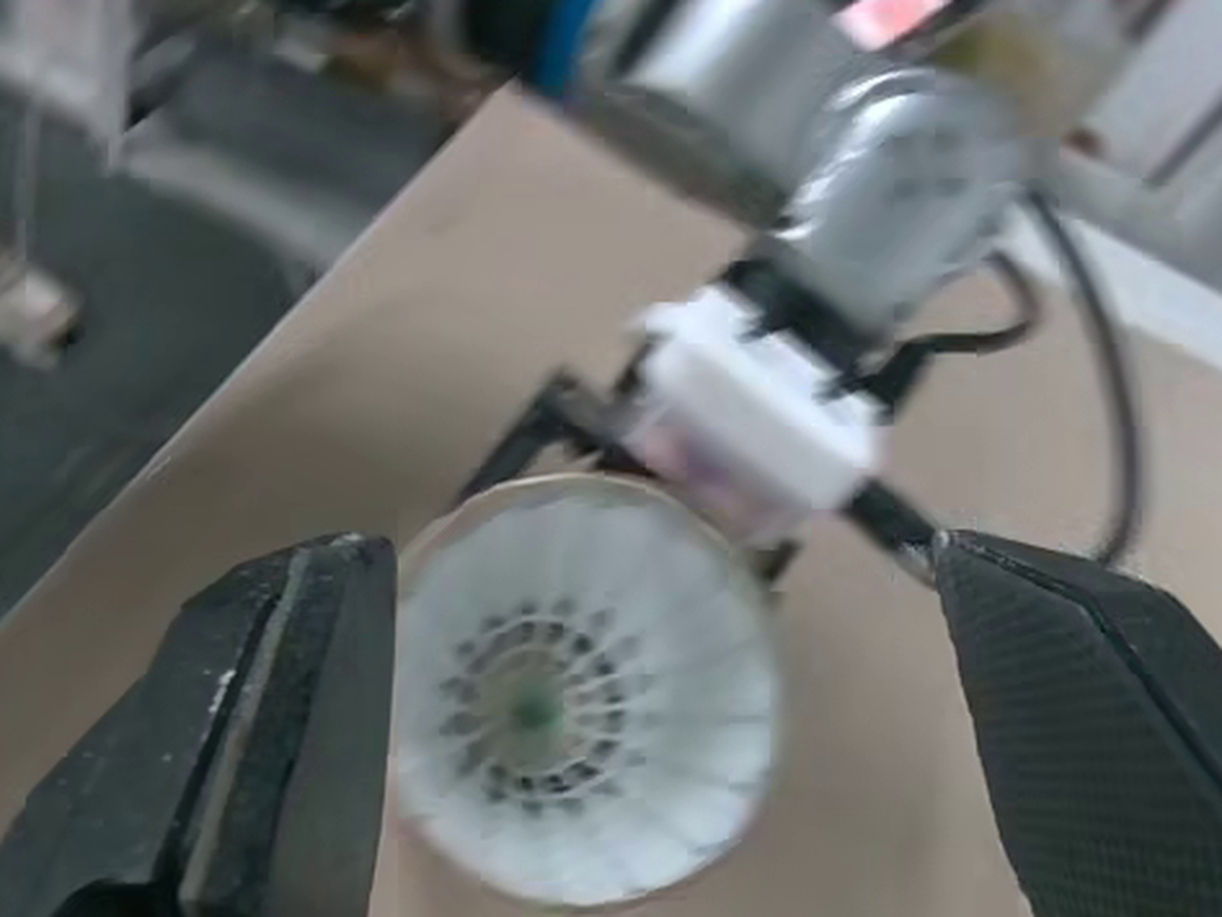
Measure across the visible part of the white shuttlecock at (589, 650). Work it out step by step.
Real span: about 7.3 cm
Endpoints: (589, 476), (589, 907)
Span in the image = 907 - 476 = 431 px
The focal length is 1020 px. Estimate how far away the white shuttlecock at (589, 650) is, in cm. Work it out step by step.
Distance from the camera = focal length * real span / span in the image = 1020 * 7.3 / 431 = 17.3 cm
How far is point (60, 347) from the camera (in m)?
1.138
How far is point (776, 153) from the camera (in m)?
0.262
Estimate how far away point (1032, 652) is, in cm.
8.3
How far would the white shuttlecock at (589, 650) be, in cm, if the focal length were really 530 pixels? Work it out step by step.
Distance from the camera = focal length * real span / span in the image = 530 * 7.3 / 431 = 9.0 cm
